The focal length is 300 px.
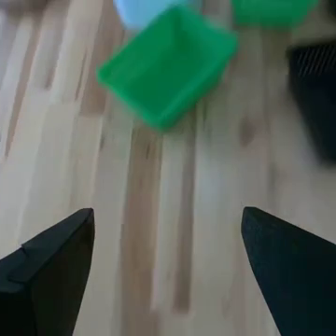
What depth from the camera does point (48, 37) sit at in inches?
19.51

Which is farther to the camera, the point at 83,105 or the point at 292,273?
the point at 83,105

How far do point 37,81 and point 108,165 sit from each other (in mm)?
195

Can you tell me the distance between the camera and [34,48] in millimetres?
488

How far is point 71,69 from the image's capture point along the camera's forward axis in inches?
18.37

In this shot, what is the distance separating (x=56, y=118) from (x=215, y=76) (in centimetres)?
23.4

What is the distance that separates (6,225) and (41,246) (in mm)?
368

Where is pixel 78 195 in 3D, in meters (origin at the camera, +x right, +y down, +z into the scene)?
(-0.120, 0.036, 0.392)

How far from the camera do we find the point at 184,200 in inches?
14.93

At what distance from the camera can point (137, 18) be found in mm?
458

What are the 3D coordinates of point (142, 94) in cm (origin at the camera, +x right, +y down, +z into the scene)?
(-3.8, -10.6, 43.6)

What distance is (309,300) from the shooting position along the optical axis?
0.074 metres

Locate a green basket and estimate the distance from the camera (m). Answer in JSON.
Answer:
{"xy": [166, 60], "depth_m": 0.454}

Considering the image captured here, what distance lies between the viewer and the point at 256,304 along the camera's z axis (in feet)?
1.090

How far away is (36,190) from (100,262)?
0.442 feet

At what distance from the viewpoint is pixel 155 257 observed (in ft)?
1.173

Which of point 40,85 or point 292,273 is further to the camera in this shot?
point 40,85

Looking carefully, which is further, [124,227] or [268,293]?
[124,227]
